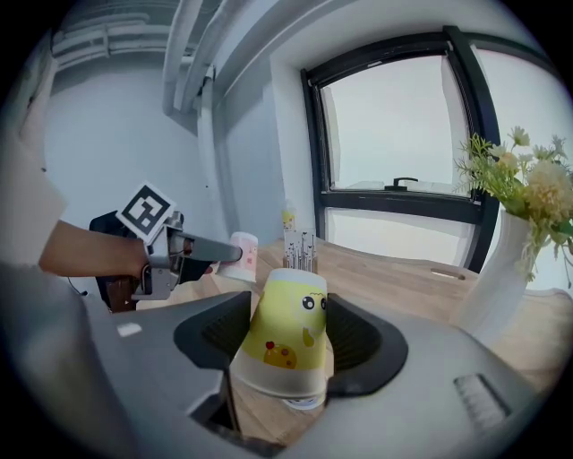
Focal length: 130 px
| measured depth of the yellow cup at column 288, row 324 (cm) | 7.5 |
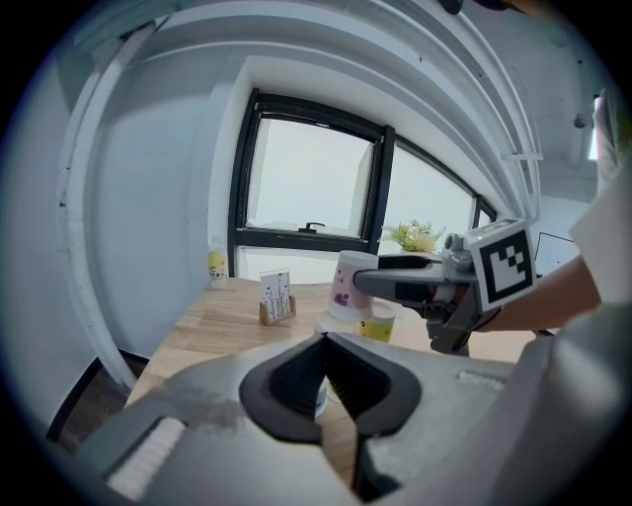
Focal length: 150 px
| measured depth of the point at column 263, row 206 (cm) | 85.5 |
